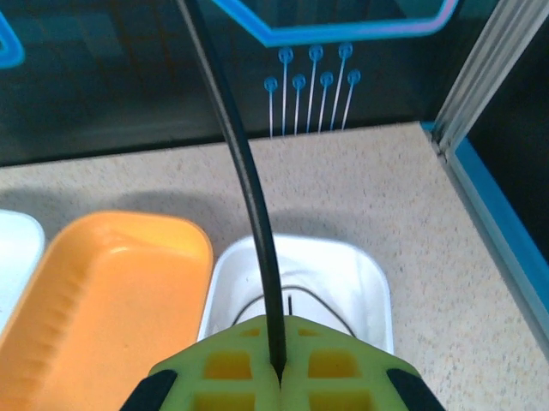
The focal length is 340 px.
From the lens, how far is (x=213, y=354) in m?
0.070

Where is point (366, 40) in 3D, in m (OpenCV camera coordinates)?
(0.109, -0.201, 0.398)

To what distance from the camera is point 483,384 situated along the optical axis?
32.2 cm

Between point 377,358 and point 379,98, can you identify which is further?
point 379,98

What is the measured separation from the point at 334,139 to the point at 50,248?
0.377 m

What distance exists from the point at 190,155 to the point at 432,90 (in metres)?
0.358

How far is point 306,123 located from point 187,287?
11.25 inches

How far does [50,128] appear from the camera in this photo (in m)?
0.428

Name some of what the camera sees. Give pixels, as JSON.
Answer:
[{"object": "black cable", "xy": [249, 188]}]

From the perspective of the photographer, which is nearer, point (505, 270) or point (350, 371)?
point (350, 371)

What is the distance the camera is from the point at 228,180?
0.452m

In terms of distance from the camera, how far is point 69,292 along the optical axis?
347 mm

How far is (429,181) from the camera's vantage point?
1.492 ft

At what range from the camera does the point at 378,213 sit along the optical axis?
0.427 meters

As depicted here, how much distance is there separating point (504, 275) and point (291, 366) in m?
0.414

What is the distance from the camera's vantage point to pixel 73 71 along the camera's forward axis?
1.224ft

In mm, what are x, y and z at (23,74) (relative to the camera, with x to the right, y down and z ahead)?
(-277, -149, 366)

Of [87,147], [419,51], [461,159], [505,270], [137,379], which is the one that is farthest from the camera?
[461,159]
